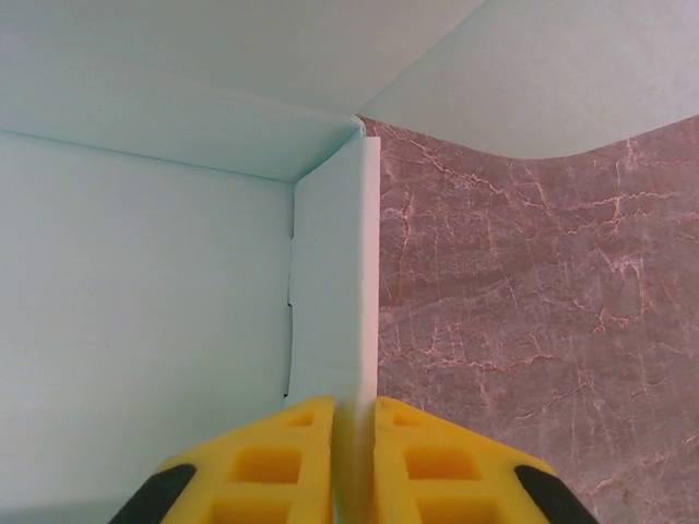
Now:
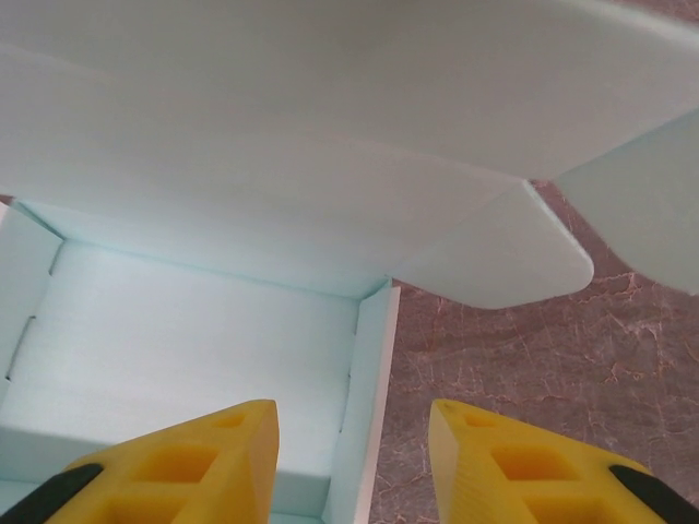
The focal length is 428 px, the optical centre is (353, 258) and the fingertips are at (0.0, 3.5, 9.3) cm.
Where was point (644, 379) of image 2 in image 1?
[629, 325]
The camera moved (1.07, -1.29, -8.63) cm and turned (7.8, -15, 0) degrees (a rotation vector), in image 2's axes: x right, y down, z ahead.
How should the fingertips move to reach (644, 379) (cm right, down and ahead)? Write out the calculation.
Match in image 1: (629, 325)
Lens distortion: small
Without the rotation = (629, 325) rotated by (-7.8, 15, 0) degrees = (842, 413)
Disparity in x = 842 − 644 = 198 px
Pixels from centre = 842 − 353 = 489 px
Depth = (focal length × move right − pixels from centre × move ahead) / disparity = (428 × 1.07 − 489 × (-8.63)) / 198 = (457.96 − (-4220.07)) / 198 = 4678.03 / 198 = 23.6 cm
Right of the camera ≈ 16.2 cm
Down from the camera ≈ 6.8 cm
From the fingertips = (right, down, depth) − fingertips = (16.2, 6.8, 23.6) − (0.0, 3.5, 9.3) = (16.2, 3.3, 14.3) cm
Between the fingers? no
